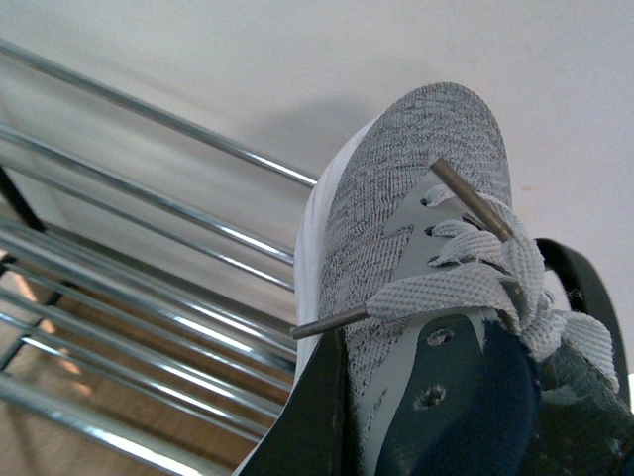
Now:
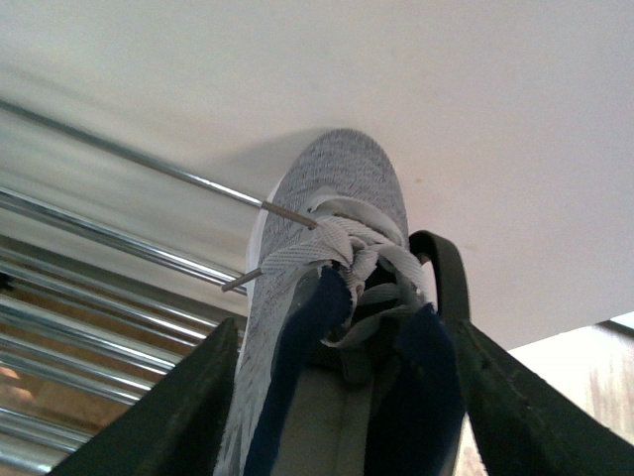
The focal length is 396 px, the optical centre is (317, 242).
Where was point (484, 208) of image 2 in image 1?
[604, 224]
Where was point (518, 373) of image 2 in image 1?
on the gripper
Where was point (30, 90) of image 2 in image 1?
[127, 71]
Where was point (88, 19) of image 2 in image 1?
out of view
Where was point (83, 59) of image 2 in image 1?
[191, 39]
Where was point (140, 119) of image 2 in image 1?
[236, 106]
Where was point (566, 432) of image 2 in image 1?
on the gripper
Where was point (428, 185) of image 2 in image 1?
[544, 195]
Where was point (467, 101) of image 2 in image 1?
[620, 99]
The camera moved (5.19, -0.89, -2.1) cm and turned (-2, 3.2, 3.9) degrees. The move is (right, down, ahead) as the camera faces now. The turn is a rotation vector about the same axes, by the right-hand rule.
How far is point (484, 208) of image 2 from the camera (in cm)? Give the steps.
Match in image 1: (604, 224)
Lens distortion: small
With the camera's turn undone = (604, 224) rotated by (2, -3.2, -3.9) degrees = (570, 193)
Shift in x = 570 - 484 = 86 px
Pixels from centre = 570 - 317 = 253 px
Depth = (focal length × move right - pixels from centre × move ahead) / shift = (396 × 5.19 - 253 × (-2.1)) / 86 = (2055.24 - (-531.3)) / 86 = 2586.54 / 86 = 30.1 cm
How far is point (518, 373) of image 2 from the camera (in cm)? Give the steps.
Match in image 1: it moves with the camera, so can't triangulate
Estimated depth ≈ 7.5 cm
